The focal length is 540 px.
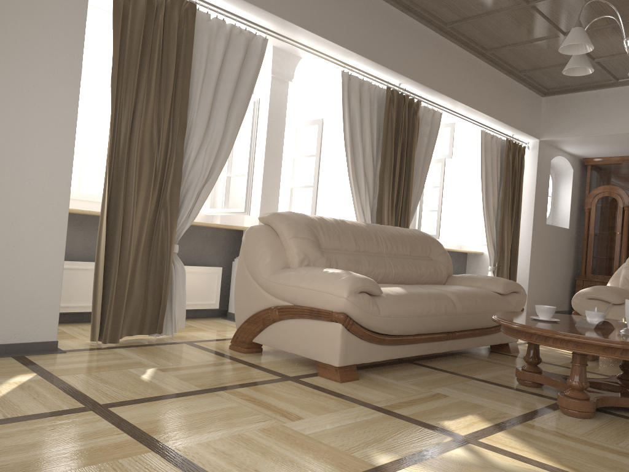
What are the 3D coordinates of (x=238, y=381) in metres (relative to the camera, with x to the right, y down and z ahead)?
(-0.37, 0.70, 2.64)

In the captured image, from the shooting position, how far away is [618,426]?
2.41 meters

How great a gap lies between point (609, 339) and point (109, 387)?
2160 mm

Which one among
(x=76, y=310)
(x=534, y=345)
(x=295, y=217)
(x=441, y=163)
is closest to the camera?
(x=534, y=345)

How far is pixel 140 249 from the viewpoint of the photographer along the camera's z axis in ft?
11.1

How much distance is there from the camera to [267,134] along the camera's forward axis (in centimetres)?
457

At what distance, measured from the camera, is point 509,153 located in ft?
21.9

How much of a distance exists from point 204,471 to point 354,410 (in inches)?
34.6

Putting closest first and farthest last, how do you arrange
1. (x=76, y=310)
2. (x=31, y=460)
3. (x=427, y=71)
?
1. (x=31, y=460)
2. (x=76, y=310)
3. (x=427, y=71)

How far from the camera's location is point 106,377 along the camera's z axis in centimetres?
252

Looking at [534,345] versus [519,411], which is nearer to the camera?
[519,411]

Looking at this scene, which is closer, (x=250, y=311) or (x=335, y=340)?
(x=335, y=340)

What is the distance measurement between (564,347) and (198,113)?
104 inches

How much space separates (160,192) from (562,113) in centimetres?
545

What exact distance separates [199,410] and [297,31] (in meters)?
3.01

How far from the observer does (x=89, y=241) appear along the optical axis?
12.9 ft

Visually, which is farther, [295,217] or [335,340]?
[295,217]

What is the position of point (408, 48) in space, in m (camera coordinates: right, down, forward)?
(0.87, -1.72, 5.01)

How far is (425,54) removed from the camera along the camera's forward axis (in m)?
5.20

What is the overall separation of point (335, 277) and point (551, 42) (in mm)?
4001

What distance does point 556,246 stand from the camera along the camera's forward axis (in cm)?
758

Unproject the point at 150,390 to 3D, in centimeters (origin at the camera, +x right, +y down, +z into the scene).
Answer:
(-71, 67, 236)

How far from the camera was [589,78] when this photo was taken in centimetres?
636
